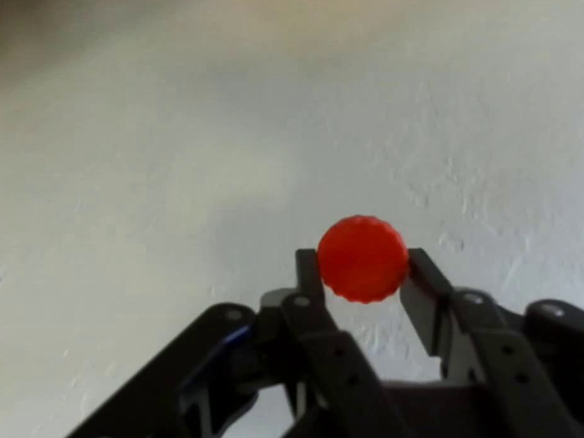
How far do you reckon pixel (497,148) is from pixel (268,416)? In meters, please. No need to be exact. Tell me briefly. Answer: I get 0.18 m.
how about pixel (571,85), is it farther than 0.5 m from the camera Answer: No.
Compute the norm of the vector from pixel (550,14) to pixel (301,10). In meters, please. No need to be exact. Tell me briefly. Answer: I get 0.16 m.
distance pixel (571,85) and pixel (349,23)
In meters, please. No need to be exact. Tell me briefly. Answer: Around 0.14 m, point to point.
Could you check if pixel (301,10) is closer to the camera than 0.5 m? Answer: Yes.
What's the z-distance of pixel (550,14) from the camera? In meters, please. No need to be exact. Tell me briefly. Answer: Looks like 0.29 m.
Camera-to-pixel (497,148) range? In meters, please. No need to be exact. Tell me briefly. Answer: I'd estimate 0.25 m.
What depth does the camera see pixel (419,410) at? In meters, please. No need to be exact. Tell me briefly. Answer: Approximately 0.09 m.
